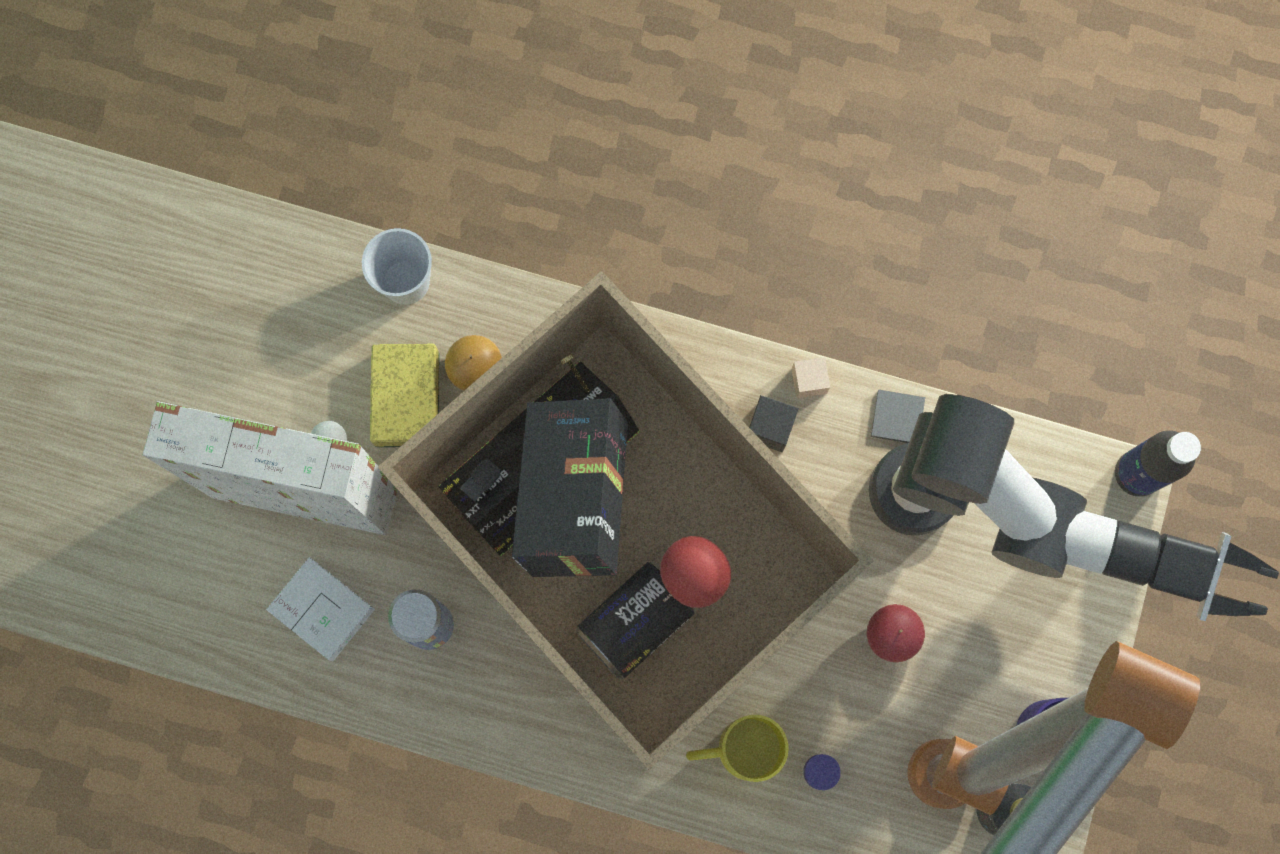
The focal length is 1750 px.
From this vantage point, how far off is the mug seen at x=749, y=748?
1.85 m

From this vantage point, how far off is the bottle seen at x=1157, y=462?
1.78 m

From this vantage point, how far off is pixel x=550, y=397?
1.85 m

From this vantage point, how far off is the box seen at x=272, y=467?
1.63 m

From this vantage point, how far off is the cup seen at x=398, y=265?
1.95 m

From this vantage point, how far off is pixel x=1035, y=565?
1.74 m

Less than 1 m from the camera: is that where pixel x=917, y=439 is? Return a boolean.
false

